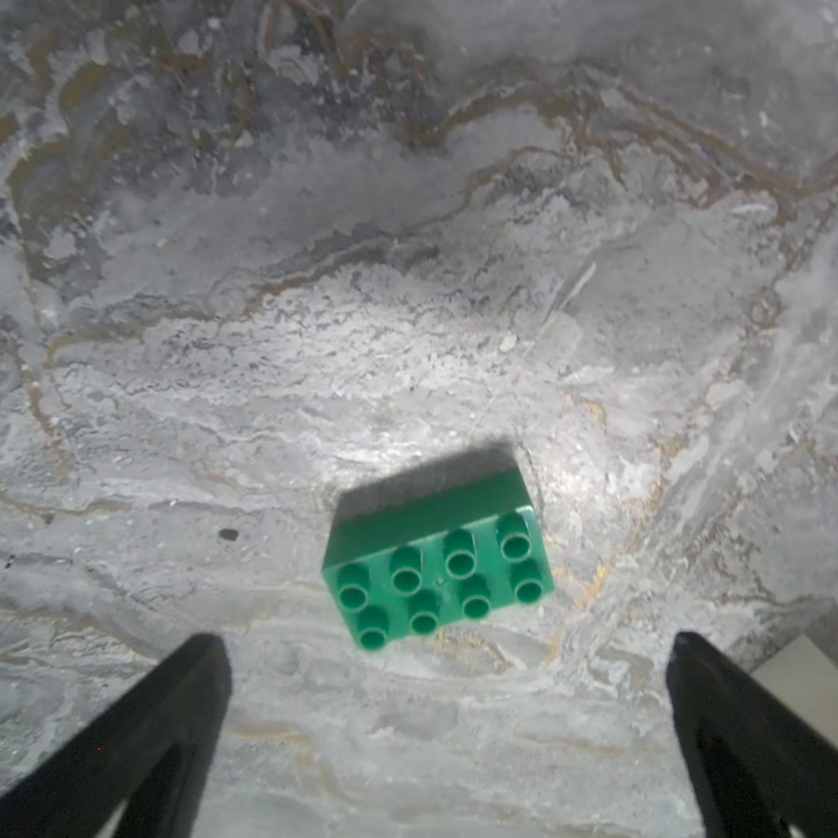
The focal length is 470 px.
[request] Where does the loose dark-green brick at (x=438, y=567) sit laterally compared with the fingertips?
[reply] 0.3 cm left
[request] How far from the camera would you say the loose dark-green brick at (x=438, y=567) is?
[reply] 13.7 cm
